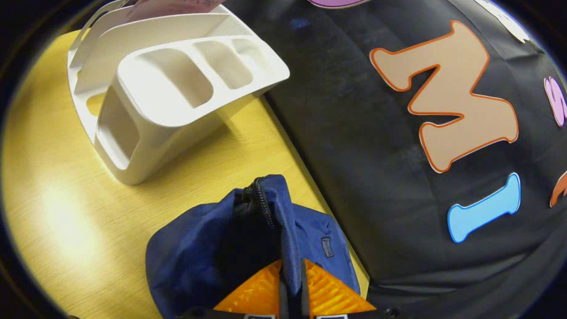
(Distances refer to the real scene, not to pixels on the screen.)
dist the spot at [220, 45] to the spot at [357, 150] - 43.1 cm.
depth offset the spot at [382, 149] relative to the spot at [220, 45] - 23.9 cm.
which farther the spot at [402, 156] or the spot at [271, 271] - The spot at [402, 156].
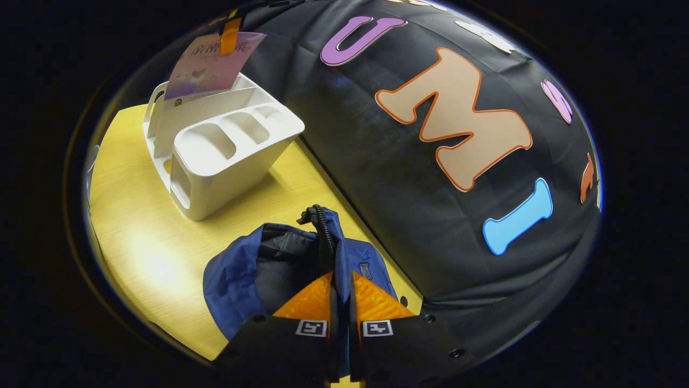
dist the spot at [441, 292] to the spot at [388, 257] - 33.8 cm.
depth offset the spot at [332, 156] relative to the spot at [215, 166] - 38.9 cm.
which farther the spot at [242, 144] or the spot at [388, 257] - The spot at [388, 257].
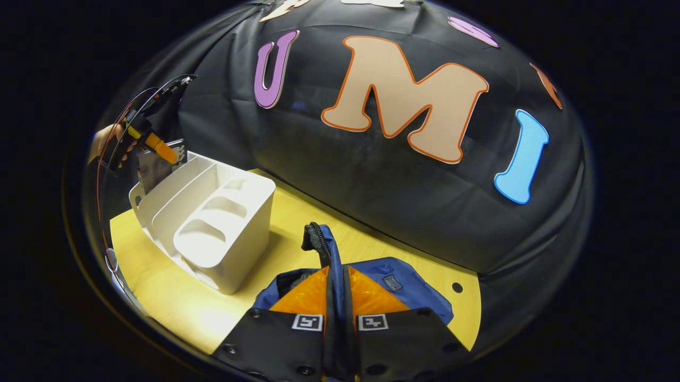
dist the spot at [314, 94] to the spot at [354, 187] - 33.4 cm.
depth offset the spot at [393, 130] relative to the spot at [381, 293] - 27.9 cm.
which farther the spot at [354, 187] or the spot at [408, 161] - The spot at [354, 187].
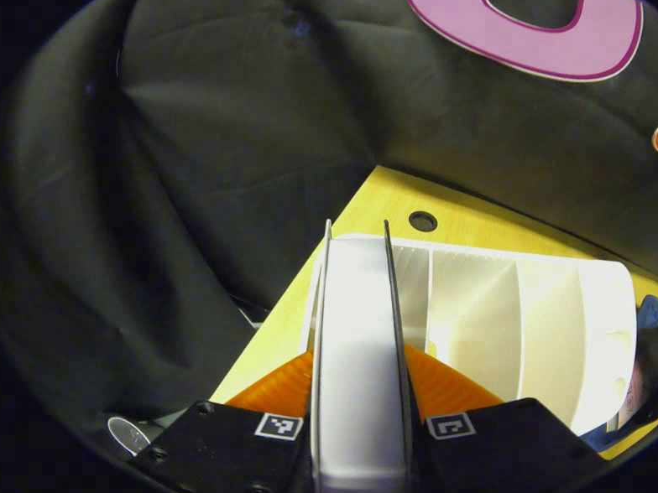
dist the spot at [202, 191] to the spot at [226, 108] - 17.1 cm.
which farther the spot at [347, 284] or the spot at [551, 129] - The spot at [551, 129].
